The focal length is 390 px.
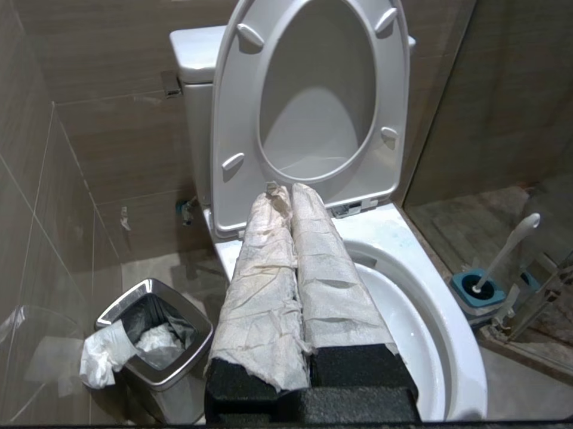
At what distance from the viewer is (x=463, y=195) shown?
1.502m

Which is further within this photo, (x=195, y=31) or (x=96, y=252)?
(x=96, y=252)

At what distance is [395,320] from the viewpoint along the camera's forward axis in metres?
0.797

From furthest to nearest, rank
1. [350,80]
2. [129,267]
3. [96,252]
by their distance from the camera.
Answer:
1. [129,267]
2. [96,252]
3. [350,80]

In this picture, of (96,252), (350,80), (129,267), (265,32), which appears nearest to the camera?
(265,32)

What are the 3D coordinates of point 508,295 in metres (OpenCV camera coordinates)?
(0.556, 0.206, 1.024)

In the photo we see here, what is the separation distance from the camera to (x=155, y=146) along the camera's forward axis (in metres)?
0.983

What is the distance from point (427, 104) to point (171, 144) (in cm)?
75.0

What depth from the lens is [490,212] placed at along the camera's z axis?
57.95 inches

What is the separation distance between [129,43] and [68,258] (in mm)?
467

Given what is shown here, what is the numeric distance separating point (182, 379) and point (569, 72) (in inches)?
51.82

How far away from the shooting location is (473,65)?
3.579 feet

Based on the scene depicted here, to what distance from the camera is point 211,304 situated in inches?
45.99

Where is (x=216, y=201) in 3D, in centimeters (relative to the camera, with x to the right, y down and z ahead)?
(-13.1, -2.4, 70.6)

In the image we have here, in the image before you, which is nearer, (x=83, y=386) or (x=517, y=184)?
(x=83, y=386)

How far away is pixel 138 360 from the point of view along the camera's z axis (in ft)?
2.376

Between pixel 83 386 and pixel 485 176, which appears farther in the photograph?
pixel 485 176

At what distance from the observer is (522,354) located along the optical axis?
1065 mm

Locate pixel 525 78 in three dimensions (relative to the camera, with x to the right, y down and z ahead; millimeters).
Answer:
(672, -386, 1160)

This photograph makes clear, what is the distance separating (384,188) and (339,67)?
28.9 centimetres

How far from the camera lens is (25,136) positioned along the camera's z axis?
23.70 inches

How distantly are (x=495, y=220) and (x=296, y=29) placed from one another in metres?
1.180

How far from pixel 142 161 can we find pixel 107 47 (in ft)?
1.003
